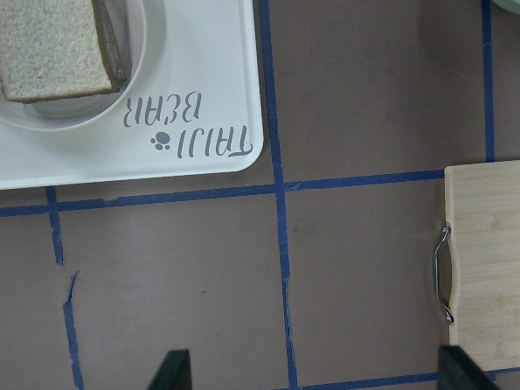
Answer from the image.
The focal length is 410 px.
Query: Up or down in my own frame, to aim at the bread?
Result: In the picture, up.
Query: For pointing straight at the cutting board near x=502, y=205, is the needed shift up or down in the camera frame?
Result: Up, in the camera frame.
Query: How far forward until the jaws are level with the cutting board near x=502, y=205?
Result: 292 mm forward.
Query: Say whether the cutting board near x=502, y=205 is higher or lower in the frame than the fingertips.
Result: In the frame, the cutting board near x=502, y=205 appears higher than the fingertips.
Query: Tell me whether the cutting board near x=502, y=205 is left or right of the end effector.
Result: I'd say right.
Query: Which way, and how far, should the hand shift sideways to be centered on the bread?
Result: My estimate is 221 mm to the left.
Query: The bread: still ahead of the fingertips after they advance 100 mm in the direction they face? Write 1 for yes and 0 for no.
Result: 1
